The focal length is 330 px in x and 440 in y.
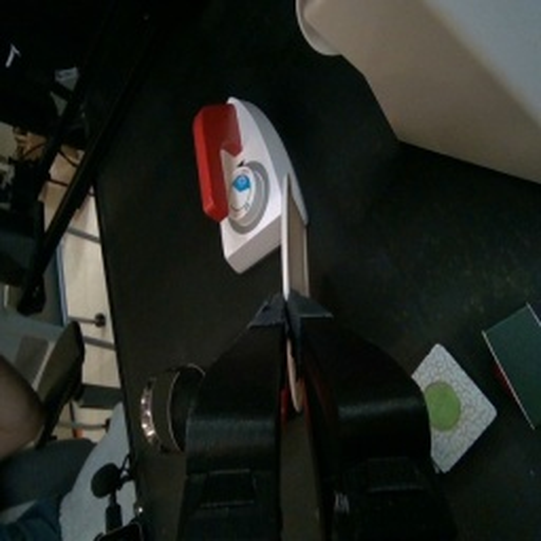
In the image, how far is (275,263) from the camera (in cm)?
30.0

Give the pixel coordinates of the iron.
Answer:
[246,187]

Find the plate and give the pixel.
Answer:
[299,254]
